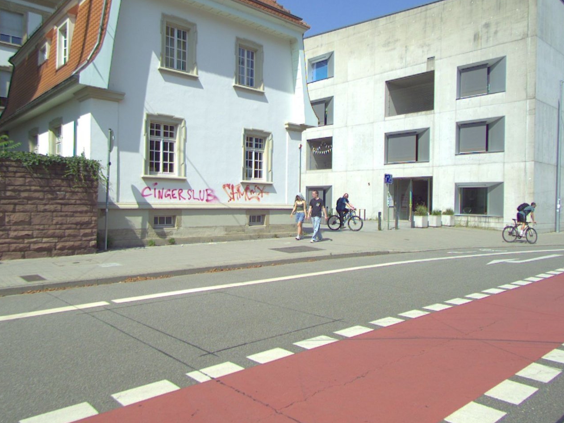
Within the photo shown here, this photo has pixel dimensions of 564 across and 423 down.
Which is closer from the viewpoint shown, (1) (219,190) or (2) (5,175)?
(2) (5,175)

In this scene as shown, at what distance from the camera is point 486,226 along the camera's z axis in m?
27.1

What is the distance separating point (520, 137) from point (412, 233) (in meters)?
10.1

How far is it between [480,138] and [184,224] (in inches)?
814

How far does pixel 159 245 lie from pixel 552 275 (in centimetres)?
960

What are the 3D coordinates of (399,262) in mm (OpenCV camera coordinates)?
(2972, 1255, 11827)

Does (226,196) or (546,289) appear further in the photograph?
(226,196)

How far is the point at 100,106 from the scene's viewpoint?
11927 mm

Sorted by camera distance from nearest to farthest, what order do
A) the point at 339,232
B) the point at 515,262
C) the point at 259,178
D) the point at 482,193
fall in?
the point at 515,262 → the point at 259,178 → the point at 339,232 → the point at 482,193

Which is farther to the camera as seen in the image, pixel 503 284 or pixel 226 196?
pixel 226 196

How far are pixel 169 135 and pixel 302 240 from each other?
632 cm

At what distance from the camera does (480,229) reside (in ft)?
80.1

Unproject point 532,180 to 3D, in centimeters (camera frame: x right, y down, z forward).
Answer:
(1338, -164, 2552)

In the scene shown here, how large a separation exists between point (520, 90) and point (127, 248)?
2341 centimetres

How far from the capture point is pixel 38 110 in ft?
49.0

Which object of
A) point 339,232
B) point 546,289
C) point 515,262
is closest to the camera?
point 546,289

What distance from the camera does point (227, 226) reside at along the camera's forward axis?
15.2 meters

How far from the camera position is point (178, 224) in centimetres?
1383

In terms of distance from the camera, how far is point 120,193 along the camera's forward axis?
12505 mm

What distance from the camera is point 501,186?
2683cm

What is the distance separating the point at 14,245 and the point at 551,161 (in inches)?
1084

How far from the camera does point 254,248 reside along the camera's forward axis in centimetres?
1317

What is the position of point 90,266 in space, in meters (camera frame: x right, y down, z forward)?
(-4.12, 1.13, 9.15)
